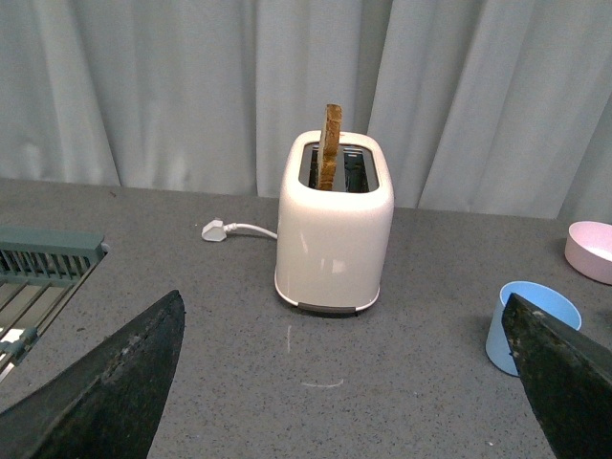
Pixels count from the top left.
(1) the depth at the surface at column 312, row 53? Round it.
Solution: Approximately 58 cm.
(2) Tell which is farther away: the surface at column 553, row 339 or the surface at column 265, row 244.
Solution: The surface at column 265, row 244.
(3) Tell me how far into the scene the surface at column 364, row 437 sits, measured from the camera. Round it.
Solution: Approximately 36 cm.
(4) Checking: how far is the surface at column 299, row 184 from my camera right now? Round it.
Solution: Approximately 41 cm.
